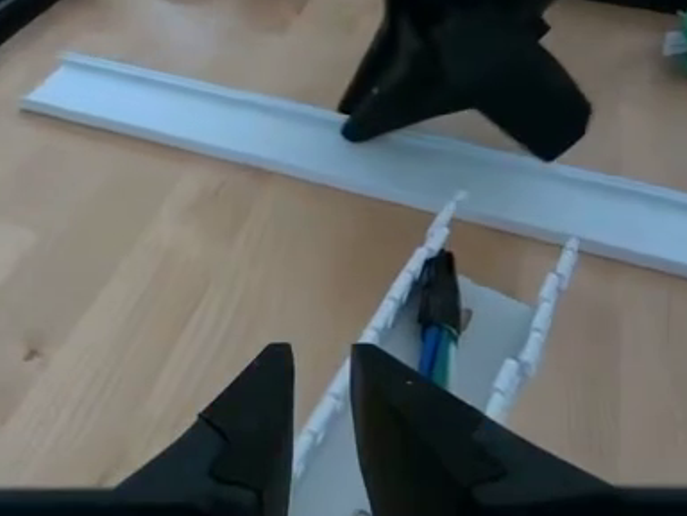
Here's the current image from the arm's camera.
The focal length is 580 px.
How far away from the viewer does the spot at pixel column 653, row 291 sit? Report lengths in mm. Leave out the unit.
273

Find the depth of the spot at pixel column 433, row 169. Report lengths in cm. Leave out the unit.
31.0

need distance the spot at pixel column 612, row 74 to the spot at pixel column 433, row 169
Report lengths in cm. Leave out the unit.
16.2

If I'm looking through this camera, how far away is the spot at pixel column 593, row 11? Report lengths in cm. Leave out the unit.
44.2

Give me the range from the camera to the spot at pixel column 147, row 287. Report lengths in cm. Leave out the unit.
24.3

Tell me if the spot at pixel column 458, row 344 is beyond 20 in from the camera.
No

